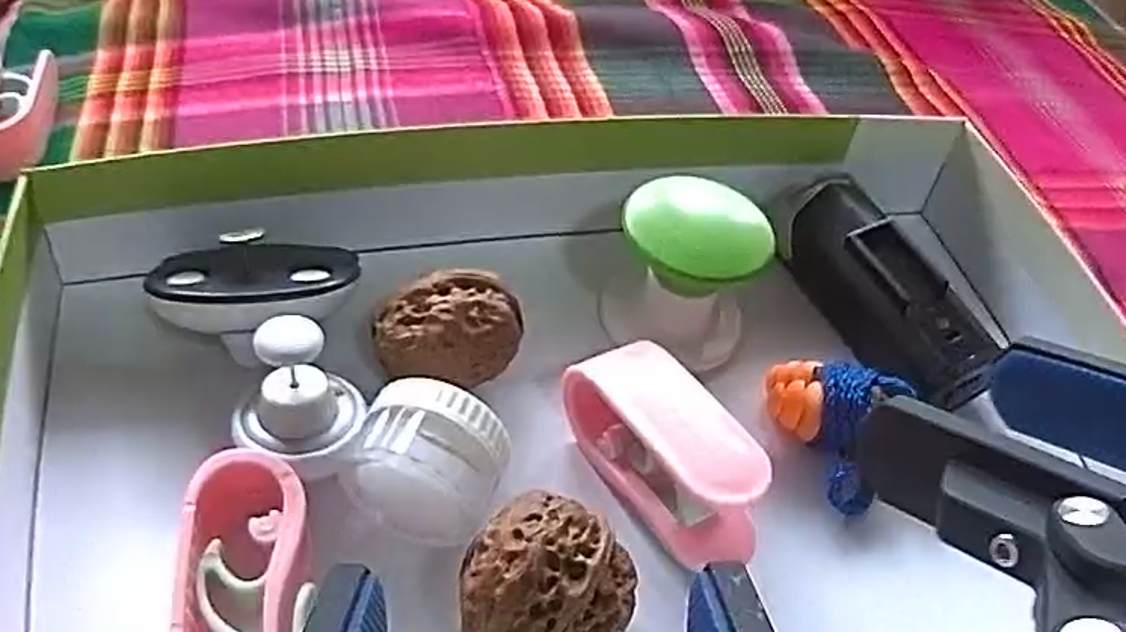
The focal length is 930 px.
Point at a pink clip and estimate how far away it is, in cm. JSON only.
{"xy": [664, 448], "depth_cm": 16.1}
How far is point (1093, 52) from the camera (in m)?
0.371
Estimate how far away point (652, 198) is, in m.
0.195
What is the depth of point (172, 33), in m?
0.275
